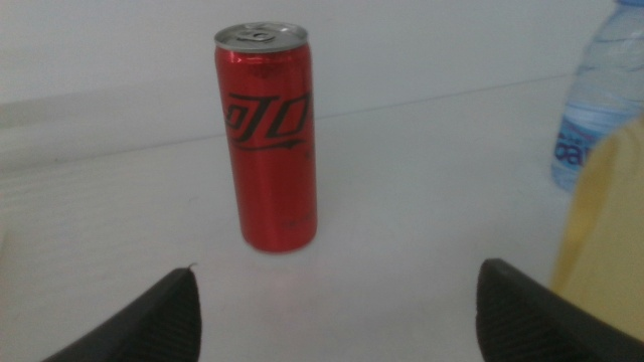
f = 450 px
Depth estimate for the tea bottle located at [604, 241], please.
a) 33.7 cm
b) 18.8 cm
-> b) 18.8 cm
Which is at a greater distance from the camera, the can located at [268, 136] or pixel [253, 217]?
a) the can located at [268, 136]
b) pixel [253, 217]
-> b) pixel [253, 217]
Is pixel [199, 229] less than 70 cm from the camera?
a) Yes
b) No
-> a) Yes
